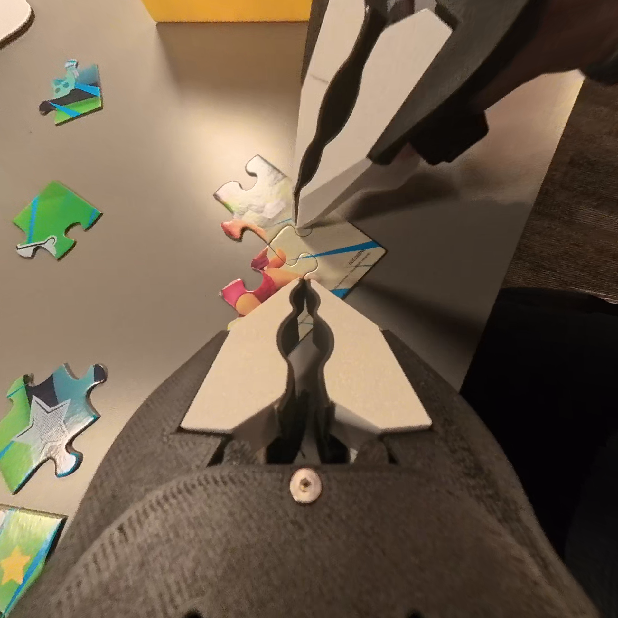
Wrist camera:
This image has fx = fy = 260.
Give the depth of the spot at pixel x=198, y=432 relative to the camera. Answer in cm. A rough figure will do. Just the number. 6
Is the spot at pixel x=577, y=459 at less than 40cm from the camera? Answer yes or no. Yes
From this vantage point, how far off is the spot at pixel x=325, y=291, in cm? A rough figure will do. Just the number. 12
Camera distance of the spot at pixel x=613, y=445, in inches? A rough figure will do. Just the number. 7
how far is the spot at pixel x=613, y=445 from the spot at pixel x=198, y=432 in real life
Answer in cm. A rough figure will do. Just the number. 26
